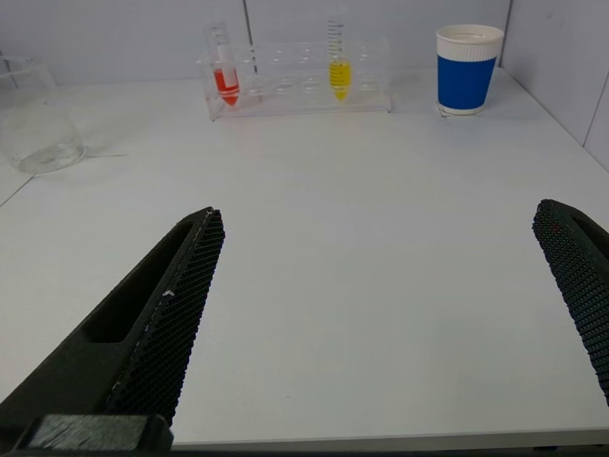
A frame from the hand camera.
For my depth test, please say which of the spot at (552,81) and the spot at (375,251) is the farther object.
Answer: the spot at (552,81)
Tell me the distance from the camera to the spot at (112,246).
Answer: 35.9 cm
which is nearer, the spot at (219,319) or the spot at (166,343)
Answer: the spot at (166,343)
Measure the spot at (219,319) to the spot at (112,246), straight line.
Answer: 13.6 cm
I want the one farther from the camera, the spot at (604,32) or the spot at (217,417).
Answer: the spot at (604,32)
